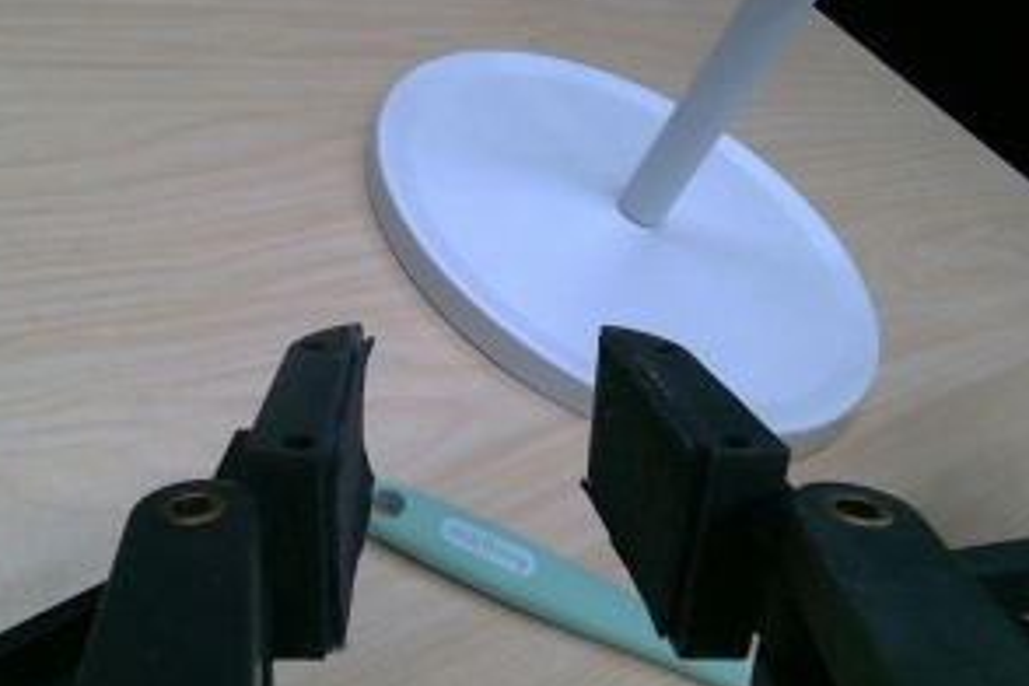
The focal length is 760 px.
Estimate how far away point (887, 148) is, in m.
0.455
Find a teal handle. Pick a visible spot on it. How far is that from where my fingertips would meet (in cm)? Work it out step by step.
Where the fingertips would meet: pixel (497, 405), depth ≈ 11.2 cm
Teal handle: pixel (449, 540), depth ≈ 17.9 cm
Forward = object depth - fingertip depth = 17.9 - 11.2 = 6.7 cm
Right of the fingertips ≈ -0.5 cm
Down from the fingertips ≈ 3.3 cm
Total distance = √(forward² + right² + down²) = √(6.7² + (-0.5)² + 3.3²) = 7.5 cm
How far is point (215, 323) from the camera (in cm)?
20.7
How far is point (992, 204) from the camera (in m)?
0.456
